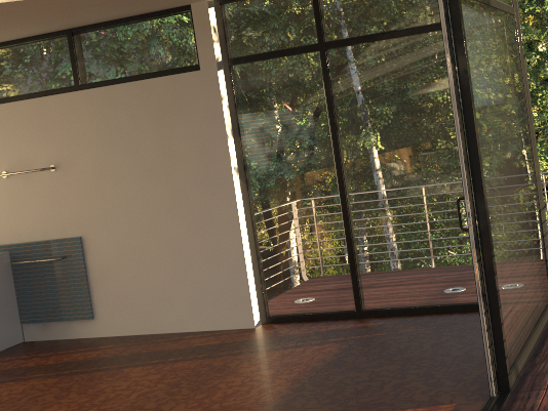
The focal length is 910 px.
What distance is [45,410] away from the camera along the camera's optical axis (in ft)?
18.2

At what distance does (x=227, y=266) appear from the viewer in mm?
6953

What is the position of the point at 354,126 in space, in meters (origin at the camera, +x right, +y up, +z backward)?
(0.58, 0.57, -6.49)

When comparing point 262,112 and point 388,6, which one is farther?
point 262,112

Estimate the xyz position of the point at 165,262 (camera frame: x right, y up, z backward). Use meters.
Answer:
(-0.83, -0.44, -7.17)

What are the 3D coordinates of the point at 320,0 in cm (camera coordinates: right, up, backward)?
(34, 148, -647)

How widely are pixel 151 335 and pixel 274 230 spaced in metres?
1.33

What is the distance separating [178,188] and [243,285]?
90 cm

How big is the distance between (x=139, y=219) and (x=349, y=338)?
81.5 inches

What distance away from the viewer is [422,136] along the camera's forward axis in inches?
248

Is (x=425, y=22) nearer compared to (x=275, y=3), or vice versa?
(x=425, y=22)

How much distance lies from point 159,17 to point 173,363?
2.63 m

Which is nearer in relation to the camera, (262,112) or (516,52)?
(516,52)

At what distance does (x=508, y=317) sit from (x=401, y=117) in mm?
2135

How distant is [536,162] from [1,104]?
4.35m

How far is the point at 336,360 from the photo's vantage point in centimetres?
560

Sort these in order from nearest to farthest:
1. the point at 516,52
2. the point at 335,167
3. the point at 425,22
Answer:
1. the point at 516,52
2. the point at 425,22
3. the point at 335,167

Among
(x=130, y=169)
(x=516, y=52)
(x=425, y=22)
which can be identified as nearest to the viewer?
(x=516, y=52)

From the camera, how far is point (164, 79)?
696cm

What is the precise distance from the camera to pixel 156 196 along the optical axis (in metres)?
7.13

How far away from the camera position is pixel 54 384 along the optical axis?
6144 millimetres

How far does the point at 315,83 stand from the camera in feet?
21.6

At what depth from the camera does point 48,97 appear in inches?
292
